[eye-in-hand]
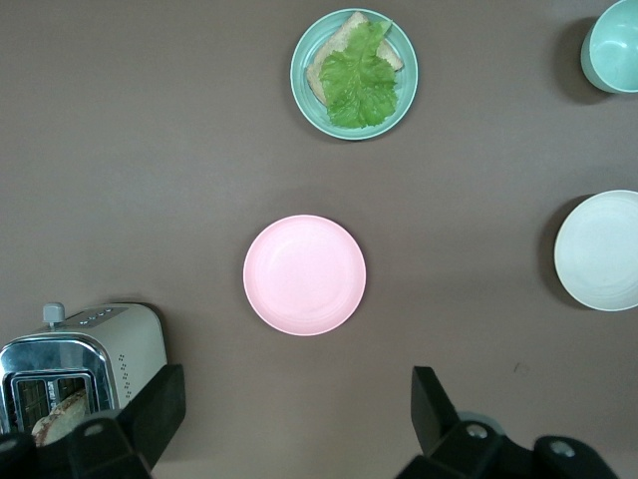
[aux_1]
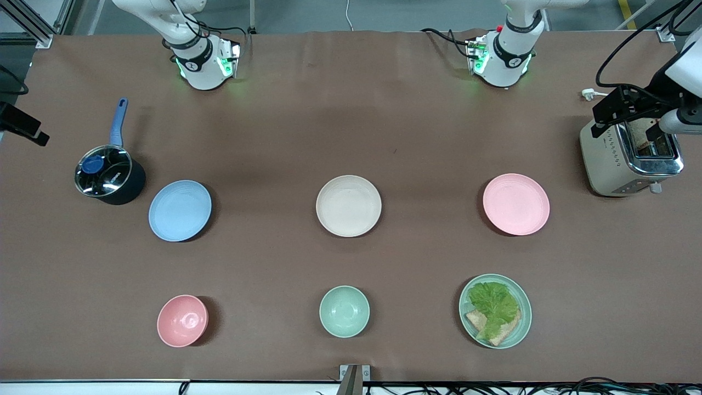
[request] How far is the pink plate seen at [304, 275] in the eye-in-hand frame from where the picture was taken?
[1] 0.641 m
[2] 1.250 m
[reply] 1
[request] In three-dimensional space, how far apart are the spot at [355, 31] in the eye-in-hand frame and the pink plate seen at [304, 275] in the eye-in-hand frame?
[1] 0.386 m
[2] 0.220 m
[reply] 1
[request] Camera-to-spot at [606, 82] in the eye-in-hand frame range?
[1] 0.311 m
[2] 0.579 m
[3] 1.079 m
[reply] 2
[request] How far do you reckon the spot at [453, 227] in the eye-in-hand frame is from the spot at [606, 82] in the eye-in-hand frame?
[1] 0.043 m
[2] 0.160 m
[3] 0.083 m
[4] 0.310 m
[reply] 4
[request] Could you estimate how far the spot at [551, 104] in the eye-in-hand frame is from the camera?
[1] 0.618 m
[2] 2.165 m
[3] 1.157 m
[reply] 1
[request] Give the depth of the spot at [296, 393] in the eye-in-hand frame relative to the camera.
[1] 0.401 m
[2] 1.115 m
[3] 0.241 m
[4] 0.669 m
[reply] 4
